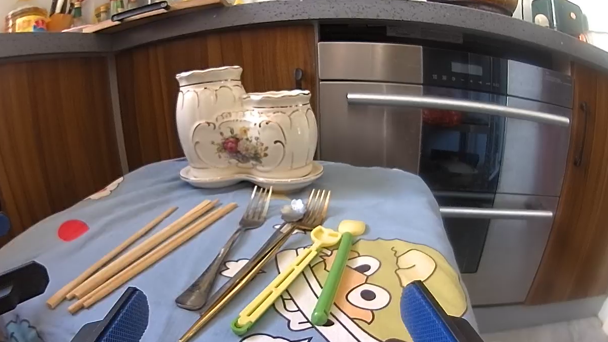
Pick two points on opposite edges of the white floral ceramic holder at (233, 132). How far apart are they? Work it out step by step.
True size ≈ 16.5 cm
Edges: (176, 123), (315, 122)
Size in the image = sqrt((315 - 176)^2 + (123 - 122)^2) = 139 px
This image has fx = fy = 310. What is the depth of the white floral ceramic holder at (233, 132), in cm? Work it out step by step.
Distance = focal length * true size / size in the image = 310 * 16.5 / 139 = 36.8 cm
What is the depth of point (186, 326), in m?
0.171
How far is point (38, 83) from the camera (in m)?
0.426
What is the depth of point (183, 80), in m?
0.340
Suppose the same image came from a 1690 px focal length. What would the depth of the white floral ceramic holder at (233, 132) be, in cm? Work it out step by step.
Distance = focal length * true size / size in the image = 1690 * 16.5 / 139 = 200.6 cm
